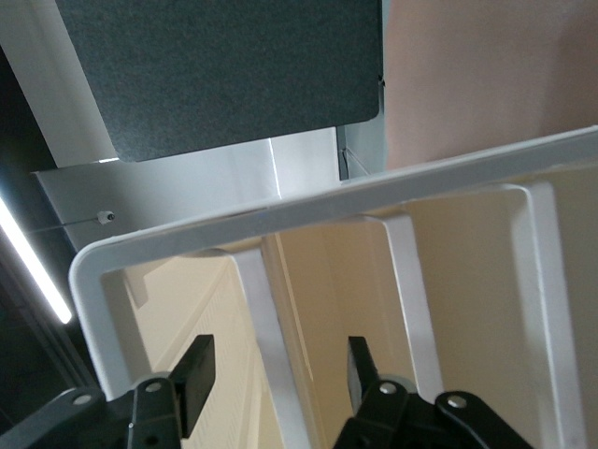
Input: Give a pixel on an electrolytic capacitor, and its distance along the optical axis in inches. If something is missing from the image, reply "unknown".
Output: unknown
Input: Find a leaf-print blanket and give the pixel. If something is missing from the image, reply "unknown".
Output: unknown
